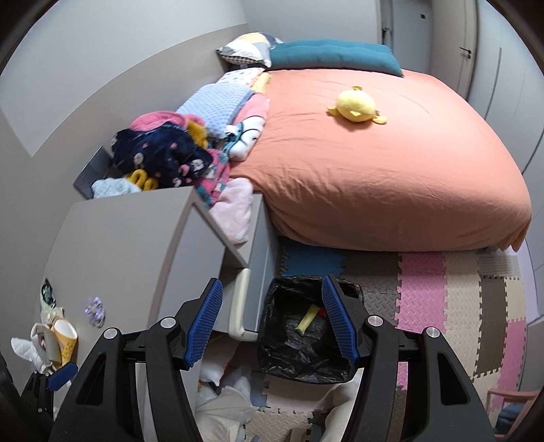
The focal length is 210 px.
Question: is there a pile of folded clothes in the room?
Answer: yes, there's a pile of clothes in view.

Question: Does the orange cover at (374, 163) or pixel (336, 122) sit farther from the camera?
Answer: pixel (336, 122)

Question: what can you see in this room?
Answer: a bed, pillows, a plush toy, clothes, a desk, a black bin and a patchwork floor

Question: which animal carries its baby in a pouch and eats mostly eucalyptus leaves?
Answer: a koala

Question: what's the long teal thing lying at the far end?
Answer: pillow

